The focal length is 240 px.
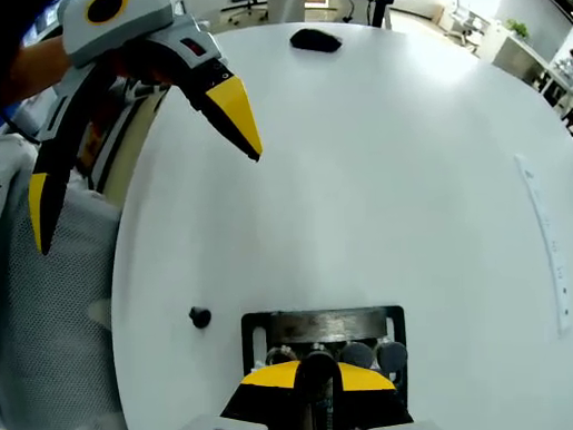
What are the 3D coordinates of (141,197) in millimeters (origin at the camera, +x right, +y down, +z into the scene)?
(-174, -27, 247)

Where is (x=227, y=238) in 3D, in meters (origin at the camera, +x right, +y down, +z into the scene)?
(-0.055, 0.021, 0.215)

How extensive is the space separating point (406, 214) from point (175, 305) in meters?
0.24

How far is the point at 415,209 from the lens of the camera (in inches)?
8.46

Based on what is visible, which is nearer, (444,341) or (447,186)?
(444,341)

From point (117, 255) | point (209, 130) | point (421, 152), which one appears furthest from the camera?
point (209, 130)

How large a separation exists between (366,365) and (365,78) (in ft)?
1.24

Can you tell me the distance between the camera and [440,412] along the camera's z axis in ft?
0.41

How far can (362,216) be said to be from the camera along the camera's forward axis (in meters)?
0.21

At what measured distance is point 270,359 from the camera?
12.6 centimetres

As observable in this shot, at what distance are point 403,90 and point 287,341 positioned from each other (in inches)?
14.73

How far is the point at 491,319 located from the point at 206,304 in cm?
28.6

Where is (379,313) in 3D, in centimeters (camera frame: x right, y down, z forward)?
(6.1, 6.4, 13.7)

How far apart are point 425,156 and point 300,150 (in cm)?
14.9

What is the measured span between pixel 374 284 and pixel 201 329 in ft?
0.51

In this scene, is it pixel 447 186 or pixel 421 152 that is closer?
pixel 447 186

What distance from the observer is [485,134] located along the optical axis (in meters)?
0.27

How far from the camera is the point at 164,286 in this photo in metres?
0.20

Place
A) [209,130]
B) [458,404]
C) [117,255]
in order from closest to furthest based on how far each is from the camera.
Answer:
1. [458,404]
2. [117,255]
3. [209,130]

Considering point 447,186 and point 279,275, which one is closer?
point 279,275

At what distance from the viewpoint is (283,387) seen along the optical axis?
0.237ft

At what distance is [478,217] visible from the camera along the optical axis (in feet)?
0.68

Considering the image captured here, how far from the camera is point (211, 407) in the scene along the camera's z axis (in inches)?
5.88
